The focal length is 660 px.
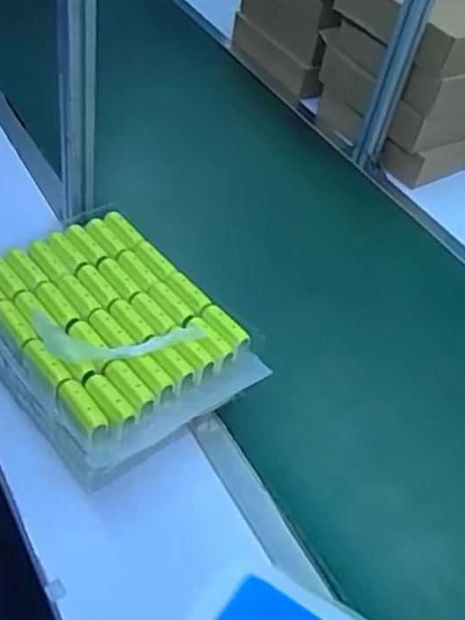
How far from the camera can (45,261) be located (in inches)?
36.98

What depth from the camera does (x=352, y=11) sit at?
4.706ft

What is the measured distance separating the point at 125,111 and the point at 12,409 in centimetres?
113.5

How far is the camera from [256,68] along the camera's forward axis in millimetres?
1894

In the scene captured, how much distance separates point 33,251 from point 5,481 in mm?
325

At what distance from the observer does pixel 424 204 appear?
4.728 ft

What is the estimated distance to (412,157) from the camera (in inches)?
54.88

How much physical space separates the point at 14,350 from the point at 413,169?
94.0 centimetres

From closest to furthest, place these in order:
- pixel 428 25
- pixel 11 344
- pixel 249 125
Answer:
pixel 11 344 < pixel 428 25 < pixel 249 125

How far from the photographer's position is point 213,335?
2.887ft

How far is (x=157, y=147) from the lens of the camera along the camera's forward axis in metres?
1.719

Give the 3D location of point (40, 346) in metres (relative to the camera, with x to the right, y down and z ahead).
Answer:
(-0.243, 0.046, 0.830)

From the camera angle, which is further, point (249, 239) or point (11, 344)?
point (249, 239)

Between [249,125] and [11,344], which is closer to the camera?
[11,344]

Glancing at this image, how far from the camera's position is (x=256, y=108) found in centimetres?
175.4

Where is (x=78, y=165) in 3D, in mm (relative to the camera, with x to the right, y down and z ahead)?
(-254, -239, 1091)

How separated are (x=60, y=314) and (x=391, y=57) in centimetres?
86.7

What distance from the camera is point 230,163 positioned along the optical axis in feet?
5.502

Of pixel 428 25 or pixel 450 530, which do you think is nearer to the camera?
pixel 450 530

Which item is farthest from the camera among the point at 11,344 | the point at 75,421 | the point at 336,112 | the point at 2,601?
the point at 336,112

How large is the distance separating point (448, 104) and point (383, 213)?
0.266 metres

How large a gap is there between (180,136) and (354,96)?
1.548 feet

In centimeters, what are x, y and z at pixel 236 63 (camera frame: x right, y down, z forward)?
(1.1, -70.1, 189.3)
